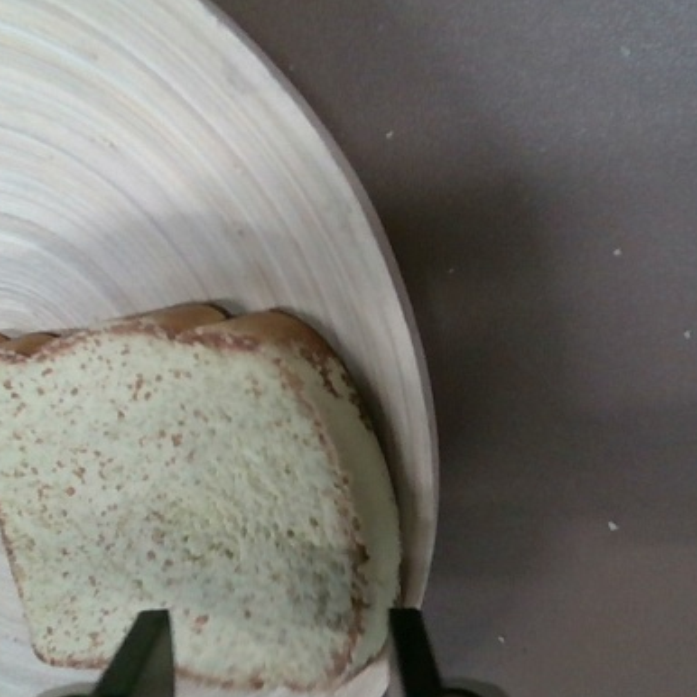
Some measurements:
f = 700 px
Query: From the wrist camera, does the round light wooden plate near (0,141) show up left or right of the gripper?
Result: Left
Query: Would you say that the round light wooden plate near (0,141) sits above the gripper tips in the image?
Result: Yes
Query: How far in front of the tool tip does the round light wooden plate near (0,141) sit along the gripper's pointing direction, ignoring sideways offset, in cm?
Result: Roughly 5.0 cm
